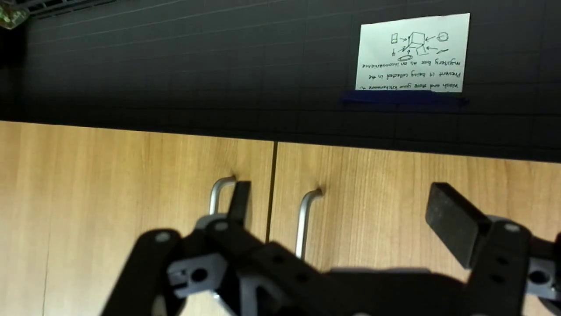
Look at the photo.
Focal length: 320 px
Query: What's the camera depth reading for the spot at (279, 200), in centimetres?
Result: Somewhere near 35.4cm.
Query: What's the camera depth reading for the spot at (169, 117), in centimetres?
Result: Somewhere near 86.3cm.
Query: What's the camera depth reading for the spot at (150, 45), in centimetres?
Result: Somewhere near 91.7cm.
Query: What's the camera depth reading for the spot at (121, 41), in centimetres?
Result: Somewhere near 97.7cm.
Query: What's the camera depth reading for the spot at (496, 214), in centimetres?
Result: Somewhere near 25.9cm.
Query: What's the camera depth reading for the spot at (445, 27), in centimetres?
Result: Somewhere near 55.1cm.
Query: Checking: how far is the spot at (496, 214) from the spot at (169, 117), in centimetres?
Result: Close to 78.2cm.
